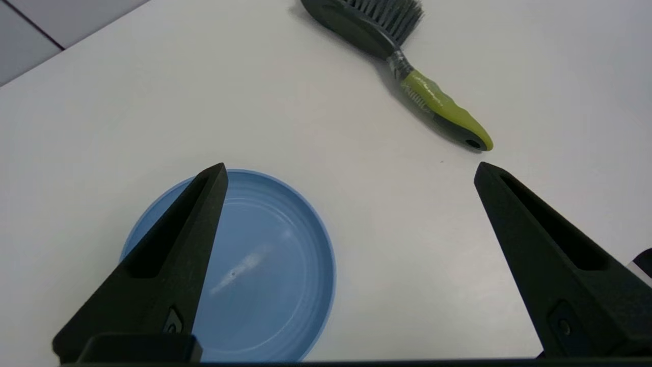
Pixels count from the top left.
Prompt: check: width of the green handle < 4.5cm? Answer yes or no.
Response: yes

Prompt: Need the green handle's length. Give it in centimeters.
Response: 11.4

